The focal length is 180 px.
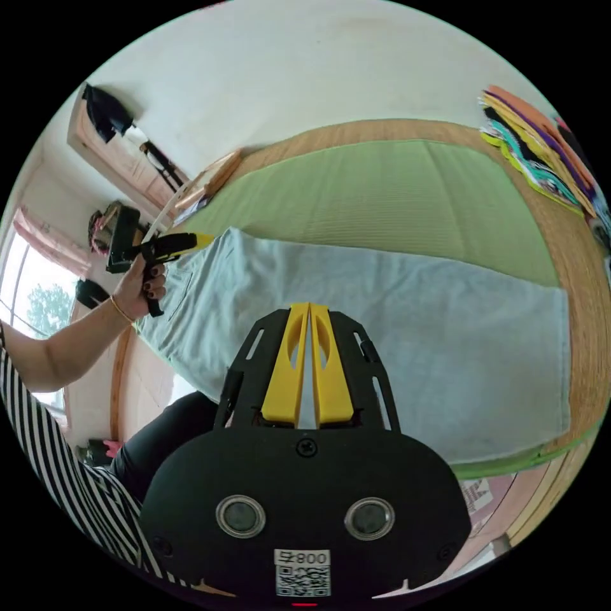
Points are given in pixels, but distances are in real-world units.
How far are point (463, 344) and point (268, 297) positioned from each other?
0.341 metres

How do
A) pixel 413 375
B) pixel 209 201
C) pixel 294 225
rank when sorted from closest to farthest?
pixel 413 375 < pixel 294 225 < pixel 209 201

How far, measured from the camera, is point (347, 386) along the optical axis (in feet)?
0.235

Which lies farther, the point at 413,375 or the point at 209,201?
the point at 209,201

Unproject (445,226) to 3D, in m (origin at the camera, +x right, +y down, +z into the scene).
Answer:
(0.264, -0.164, 0.261)

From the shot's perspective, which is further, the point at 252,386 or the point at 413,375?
the point at 413,375

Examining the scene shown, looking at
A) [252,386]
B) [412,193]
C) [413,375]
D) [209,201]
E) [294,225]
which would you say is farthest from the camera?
[209,201]

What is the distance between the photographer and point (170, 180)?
1046 millimetres

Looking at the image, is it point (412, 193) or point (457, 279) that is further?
point (412, 193)

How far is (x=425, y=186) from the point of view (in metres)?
0.306

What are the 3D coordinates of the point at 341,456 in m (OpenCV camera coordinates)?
(0.010, 0.043, 0.042)

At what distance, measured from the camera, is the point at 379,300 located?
0.262 m

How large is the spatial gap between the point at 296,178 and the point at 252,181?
0.269 m

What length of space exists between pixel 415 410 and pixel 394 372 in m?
0.061

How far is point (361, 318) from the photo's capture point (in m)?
0.262

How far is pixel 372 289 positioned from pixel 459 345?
0.159 metres

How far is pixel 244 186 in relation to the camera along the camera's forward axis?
65.7cm

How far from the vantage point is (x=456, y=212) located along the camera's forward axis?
0.259 metres

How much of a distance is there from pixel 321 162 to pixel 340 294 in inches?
20.86

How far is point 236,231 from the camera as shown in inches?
18.28

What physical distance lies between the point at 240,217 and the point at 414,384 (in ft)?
2.217

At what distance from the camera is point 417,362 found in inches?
8.37

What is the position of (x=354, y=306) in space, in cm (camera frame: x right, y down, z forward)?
(7.2, -0.8, 27.2)
